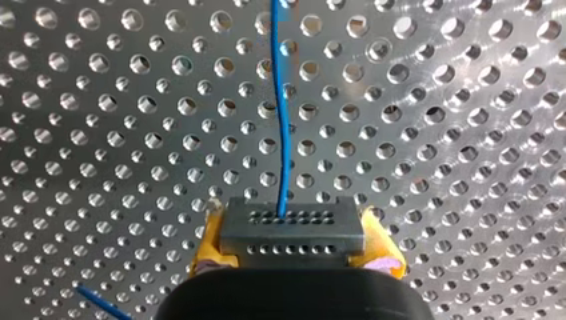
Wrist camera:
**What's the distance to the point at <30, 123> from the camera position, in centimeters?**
Depth: 21.2 cm.

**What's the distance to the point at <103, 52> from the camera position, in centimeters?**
Depth: 19.0 cm.

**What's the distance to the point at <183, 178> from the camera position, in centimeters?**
Depth: 22.3 cm.

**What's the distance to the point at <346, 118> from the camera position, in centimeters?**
Depth: 20.0 cm.

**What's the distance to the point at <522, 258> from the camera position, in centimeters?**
Depth: 23.3 cm.

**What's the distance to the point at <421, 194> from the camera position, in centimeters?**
Depth: 21.7 cm.

